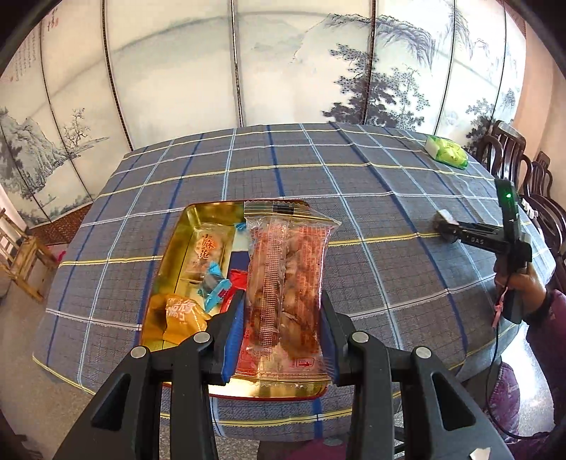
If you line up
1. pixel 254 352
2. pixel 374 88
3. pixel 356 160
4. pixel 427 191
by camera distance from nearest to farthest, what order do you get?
pixel 254 352, pixel 427 191, pixel 356 160, pixel 374 88

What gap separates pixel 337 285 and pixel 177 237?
21.2 centimetres

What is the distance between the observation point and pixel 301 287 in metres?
0.107

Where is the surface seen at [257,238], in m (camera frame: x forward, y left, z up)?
(0.118, 0.013, 0.001)

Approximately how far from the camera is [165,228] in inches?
12.93

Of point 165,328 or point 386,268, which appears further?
point 386,268

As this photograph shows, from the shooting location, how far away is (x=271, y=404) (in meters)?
0.171

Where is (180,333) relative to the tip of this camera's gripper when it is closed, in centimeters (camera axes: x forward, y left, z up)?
(6.9, 10.7, -6.4)

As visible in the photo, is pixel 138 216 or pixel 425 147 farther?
pixel 425 147

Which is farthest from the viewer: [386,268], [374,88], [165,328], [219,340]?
[374,88]

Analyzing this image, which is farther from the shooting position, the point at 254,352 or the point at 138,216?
the point at 138,216

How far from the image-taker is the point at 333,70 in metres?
0.602

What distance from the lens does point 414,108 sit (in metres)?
0.731

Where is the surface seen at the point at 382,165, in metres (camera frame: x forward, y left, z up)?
(0.458, -0.241, 0.180)

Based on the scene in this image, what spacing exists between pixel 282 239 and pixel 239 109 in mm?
779

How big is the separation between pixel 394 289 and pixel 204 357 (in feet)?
0.836

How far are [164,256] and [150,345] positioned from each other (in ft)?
0.341

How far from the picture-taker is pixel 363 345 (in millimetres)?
68

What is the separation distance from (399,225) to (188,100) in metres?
0.797

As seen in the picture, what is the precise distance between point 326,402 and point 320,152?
49.5 centimetres

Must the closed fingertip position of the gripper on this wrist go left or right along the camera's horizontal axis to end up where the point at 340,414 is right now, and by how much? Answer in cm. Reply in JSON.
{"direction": "right", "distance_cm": 5.9}

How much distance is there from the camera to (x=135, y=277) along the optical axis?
265mm

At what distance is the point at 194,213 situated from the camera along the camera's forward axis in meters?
0.295

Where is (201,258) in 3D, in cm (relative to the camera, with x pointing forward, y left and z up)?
(26.4, 10.2, -2.2)

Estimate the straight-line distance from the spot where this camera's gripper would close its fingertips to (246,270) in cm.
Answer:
13.1

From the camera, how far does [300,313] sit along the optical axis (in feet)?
0.334

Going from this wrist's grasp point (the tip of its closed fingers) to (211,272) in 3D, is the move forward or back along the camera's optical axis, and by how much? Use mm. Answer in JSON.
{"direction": "forward", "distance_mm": 106}
